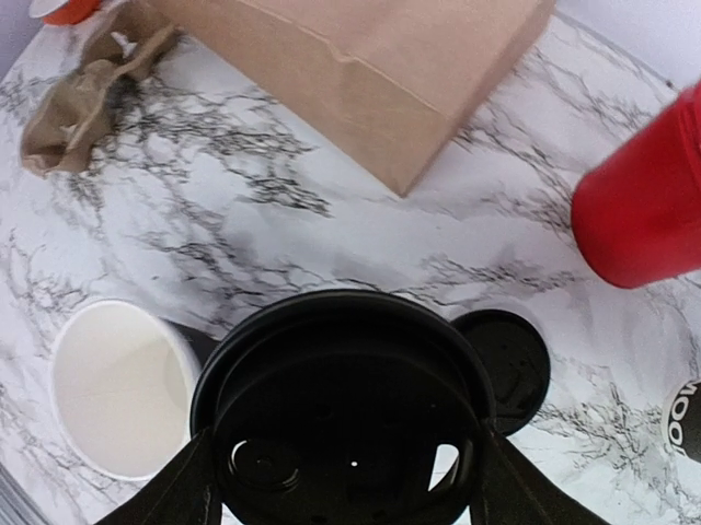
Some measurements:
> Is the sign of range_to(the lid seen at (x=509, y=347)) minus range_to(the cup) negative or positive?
positive
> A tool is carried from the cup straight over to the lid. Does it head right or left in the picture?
right
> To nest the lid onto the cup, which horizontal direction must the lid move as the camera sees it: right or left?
left
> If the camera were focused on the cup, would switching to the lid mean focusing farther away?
yes
